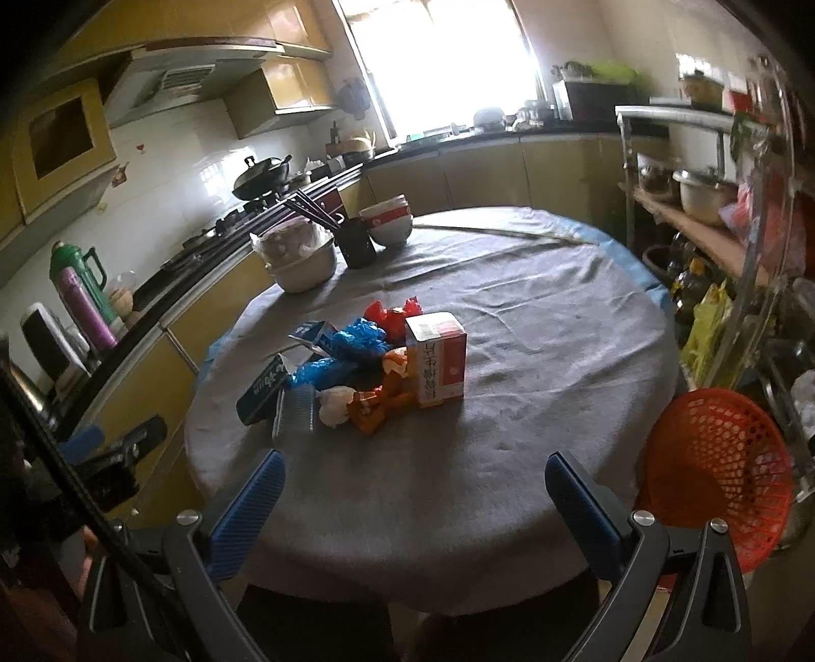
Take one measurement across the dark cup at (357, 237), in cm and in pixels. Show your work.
True size ≈ 7.3 cm
Opposite edges: (338, 246), (368, 233)
Apparent size = √((368 − 338)² + (246 − 233)²) = 33 px
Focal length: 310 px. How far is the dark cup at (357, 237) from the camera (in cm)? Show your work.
Depth = focal length × true size ÷ apparent size = 310 × 7.3 ÷ 33 = 68.6 cm
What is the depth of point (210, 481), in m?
0.328
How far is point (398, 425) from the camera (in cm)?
32.7
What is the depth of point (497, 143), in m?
1.280
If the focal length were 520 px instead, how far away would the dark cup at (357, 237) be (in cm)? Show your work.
Depth = focal length × true size ÷ apparent size = 520 × 7.3 ÷ 33 = 115.0 cm
